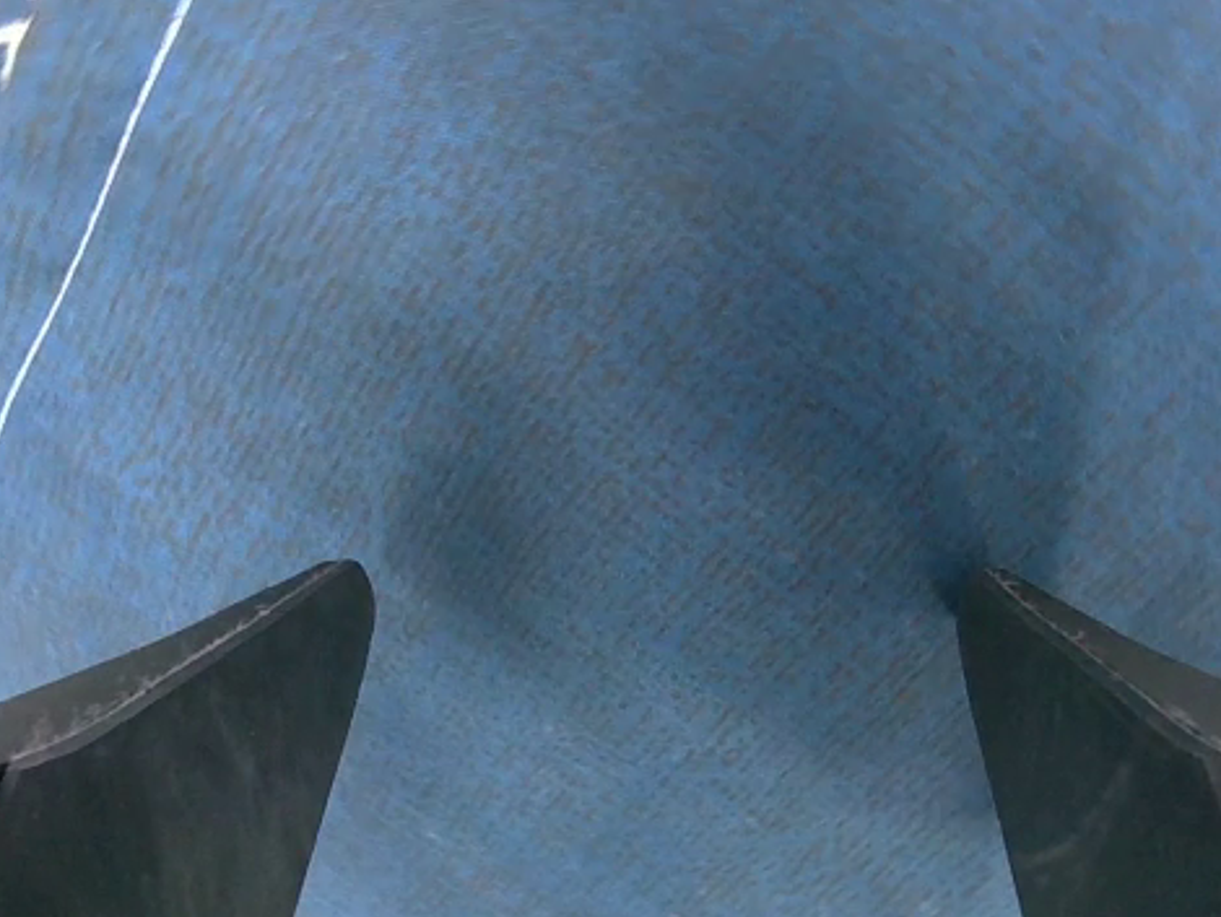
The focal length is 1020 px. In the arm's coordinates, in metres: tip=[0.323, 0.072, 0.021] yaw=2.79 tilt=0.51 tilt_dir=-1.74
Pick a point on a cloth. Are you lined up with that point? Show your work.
Cloth: at (674, 248)
Going straight down, the gripper lands at: (667, 573)
Offset right in the picture ≈ 0.001 m
Offset up in the picture ≈ 0.048 m
Picture right, in the arm's axes = (cos(yaw), sin(yaw)) = (cos(2.79), sin(2.79)) = (-0.939, 0.344)
Picture up, in the arm's axes = (-sin(yaw), cos(yaw)) = (-0.344, -0.939)
Move = offset right × picture right + offset up × picture up = 0.001 × (-0.939, 0.344) + 0.048 × (-0.344, -0.939) = (-0.017, -0.045) m
Goal = tip + move = (0.323, 0.072) + (-0.017, -0.045) = (0.306, 0.027) m
Distance to move = √((-0.017)² + (-0.045)²) = 0.048 m
Lined up (within 0.02 m)? 0.048 ≥ 0.02, so no
